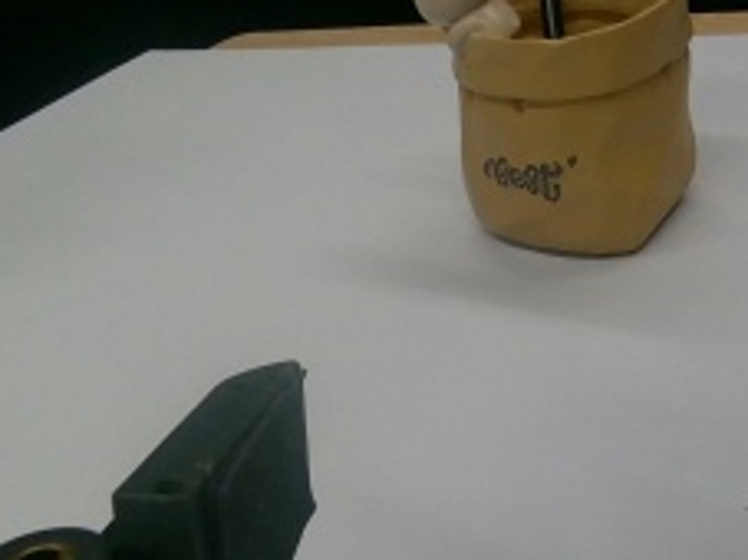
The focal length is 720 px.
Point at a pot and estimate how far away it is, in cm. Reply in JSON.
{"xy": [575, 126], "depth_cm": 22.2}
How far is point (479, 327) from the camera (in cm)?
24.1
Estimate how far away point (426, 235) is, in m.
0.295
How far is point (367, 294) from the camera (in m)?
0.271
